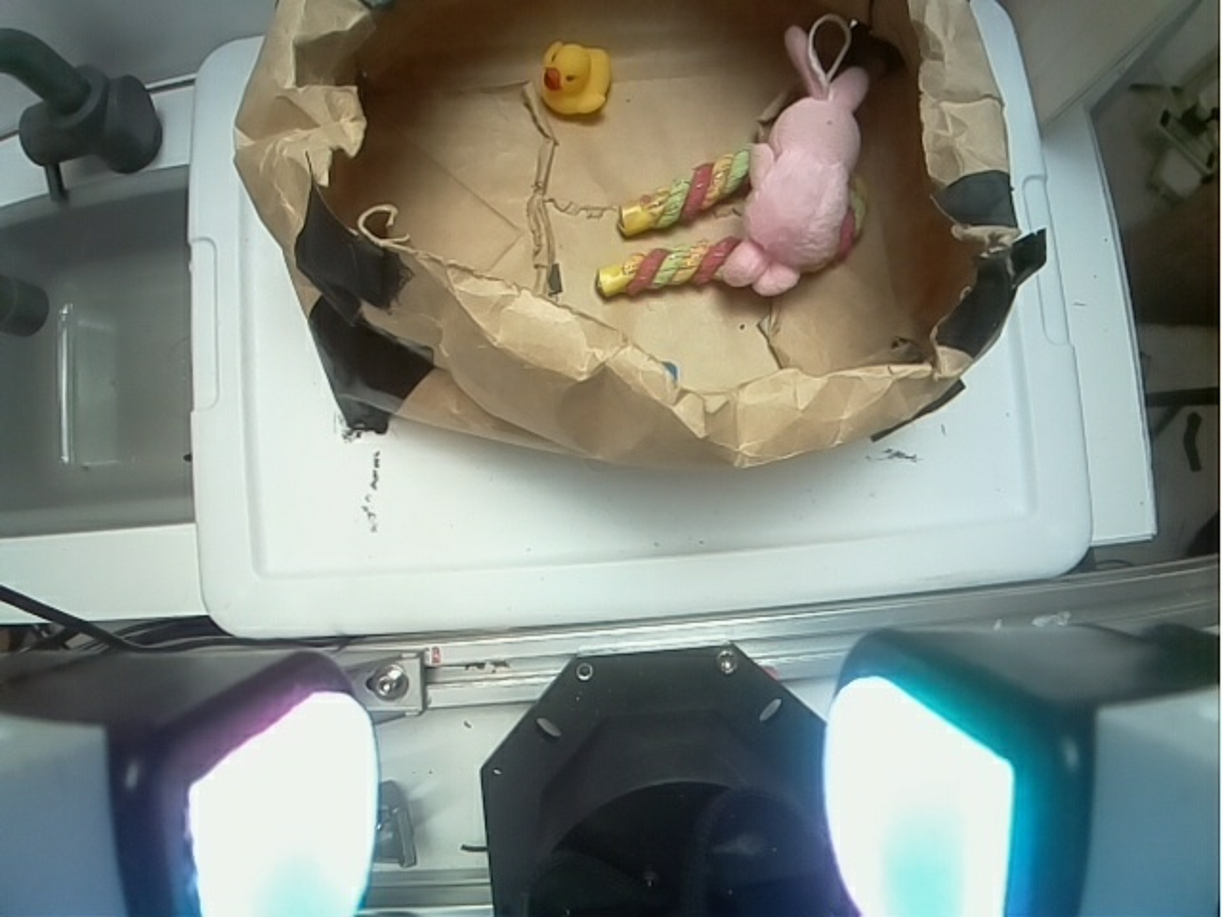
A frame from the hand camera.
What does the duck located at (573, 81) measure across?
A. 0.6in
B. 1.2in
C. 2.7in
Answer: B. 1.2in
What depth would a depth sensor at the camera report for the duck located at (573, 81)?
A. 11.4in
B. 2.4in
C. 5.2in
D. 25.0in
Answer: A. 11.4in
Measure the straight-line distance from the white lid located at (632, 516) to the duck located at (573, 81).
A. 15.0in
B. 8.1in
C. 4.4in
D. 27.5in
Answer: B. 8.1in
